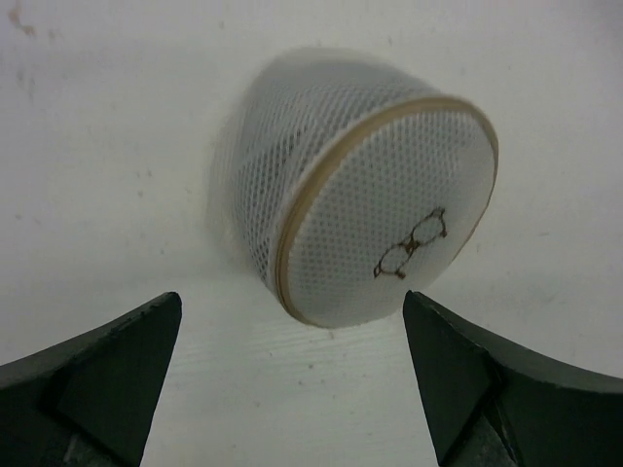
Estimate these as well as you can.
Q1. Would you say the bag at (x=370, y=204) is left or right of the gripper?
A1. Right for the bag at (x=370, y=204).

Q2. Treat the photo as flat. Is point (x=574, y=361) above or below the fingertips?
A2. In the photo, point (x=574, y=361) is below the fingertips.

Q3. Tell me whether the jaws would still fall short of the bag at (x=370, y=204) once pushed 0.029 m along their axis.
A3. Yes.

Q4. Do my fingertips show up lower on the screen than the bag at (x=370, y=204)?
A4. Yes.

